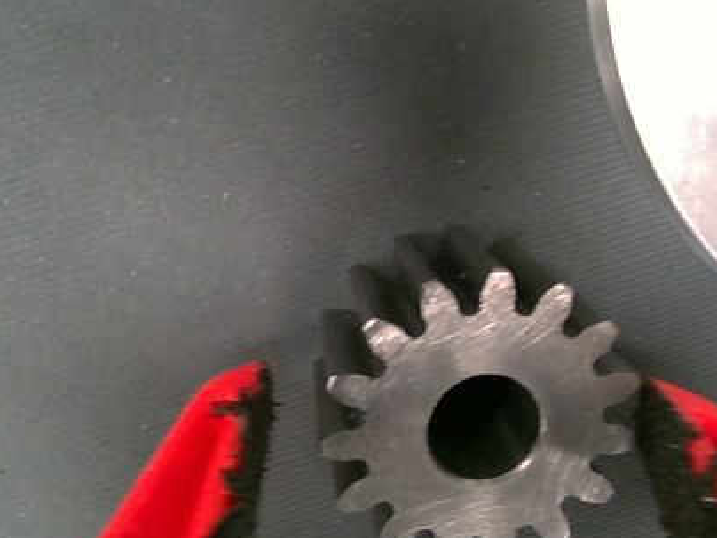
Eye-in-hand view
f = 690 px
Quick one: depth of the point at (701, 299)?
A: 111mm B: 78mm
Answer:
A: 111mm
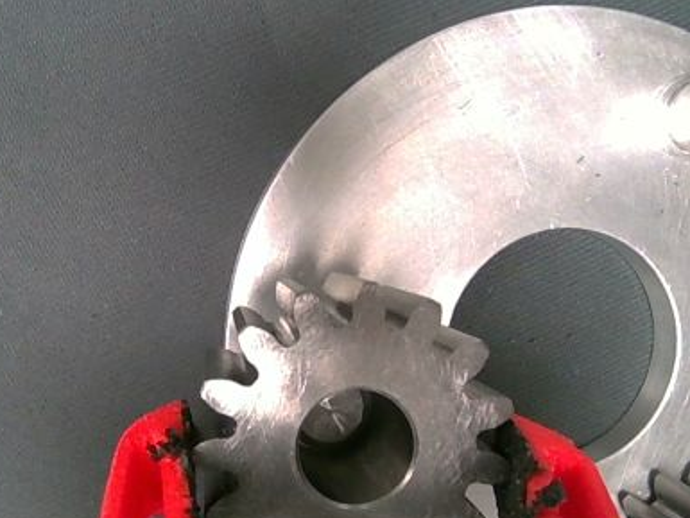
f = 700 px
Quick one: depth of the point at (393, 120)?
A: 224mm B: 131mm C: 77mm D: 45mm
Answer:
B: 131mm
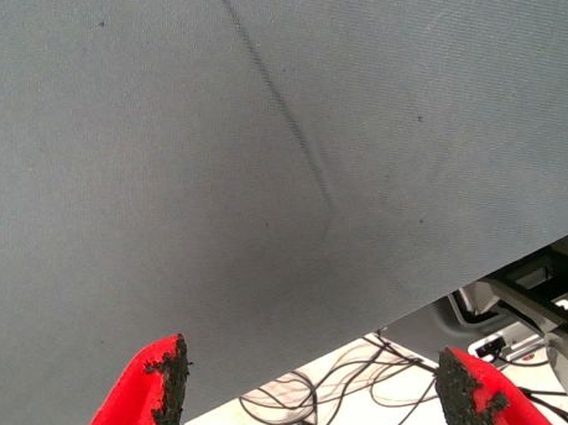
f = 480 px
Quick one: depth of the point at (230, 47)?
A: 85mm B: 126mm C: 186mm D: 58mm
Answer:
C: 186mm
